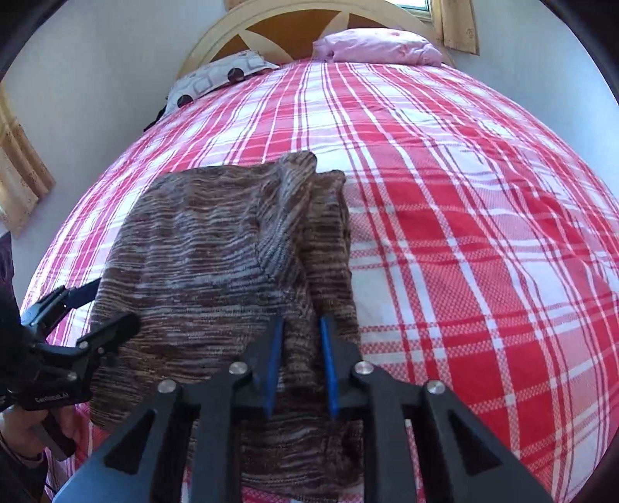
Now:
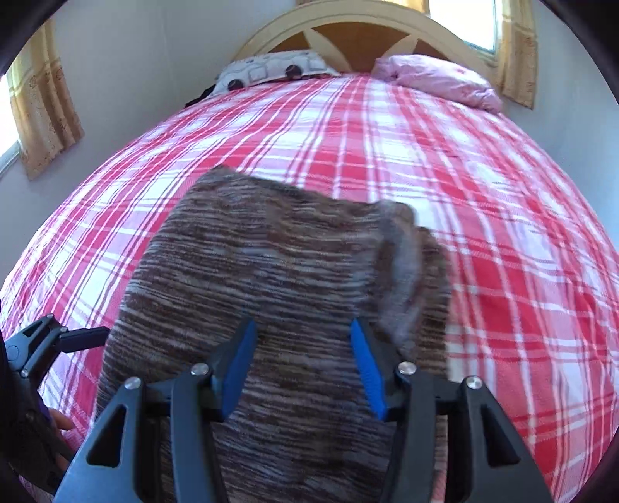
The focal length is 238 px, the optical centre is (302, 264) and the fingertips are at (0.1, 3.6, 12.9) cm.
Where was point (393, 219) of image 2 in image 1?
[286, 166]
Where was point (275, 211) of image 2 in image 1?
[196, 186]
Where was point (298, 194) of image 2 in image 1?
[216, 170]
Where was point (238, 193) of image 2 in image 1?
[173, 184]
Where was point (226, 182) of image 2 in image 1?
[166, 180]
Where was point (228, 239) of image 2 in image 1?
[164, 214]
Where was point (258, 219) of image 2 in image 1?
[184, 196]
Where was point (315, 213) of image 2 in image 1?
[227, 179]
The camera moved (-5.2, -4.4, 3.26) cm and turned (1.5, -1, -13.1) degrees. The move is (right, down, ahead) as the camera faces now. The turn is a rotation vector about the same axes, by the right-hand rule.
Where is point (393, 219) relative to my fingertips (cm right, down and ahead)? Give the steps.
In image 1: (286, 166)
Lens distortion: too large to triangulate
Depth ≈ 15.1 cm
Right of the camera ≈ 6.2 cm
Down from the camera ≈ -3.0 cm
Offset = (right, down, depth) − fingertips = (6.2, -3.0, 15.1) − (0.1, 3.6, 12.9) = (6.1, -6.6, 2.2) cm
Between the fingers? no
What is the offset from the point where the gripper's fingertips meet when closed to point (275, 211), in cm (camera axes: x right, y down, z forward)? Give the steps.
In image 1: (196, 186)
Lens distortion: too large to triangulate
Depth ≈ 16.0 cm
Right of the camera = (x − centre x) × depth / focal length = (275 − 302) × 16.0 / 238 = -1.8 cm
Down from the camera = (y − centre y) × depth / focal length = (211 − 264) × 16.0 / 238 = -3.6 cm
Offset = (right, down, depth) − fingertips = (-1.8, -3.6, 16.0) − (0.1, 3.6, 12.9) = (-1.9, -7.2, 3.1) cm
Between the fingers? no
